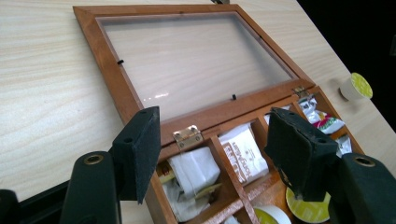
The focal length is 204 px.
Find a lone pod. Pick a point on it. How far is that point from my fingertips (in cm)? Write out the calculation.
Where the fingertips would meet: at (215, 125), depth ≈ 11.4 cm
Lone pod: at (356, 87), depth ≈ 36.7 cm
Forward = object depth − fingertip depth = 36.7 − 11.4 = 25.3 cm
Right of the fingertips ≈ 28.0 cm
Down from the fingertips ≈ -5.3 cm
Total distance = √(forward² + right² + down²) = √(25.3² + 28.0² + (-5.3)²) = 38.1 cm
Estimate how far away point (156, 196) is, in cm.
14.6
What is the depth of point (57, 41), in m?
0.217
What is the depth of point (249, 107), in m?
0.217
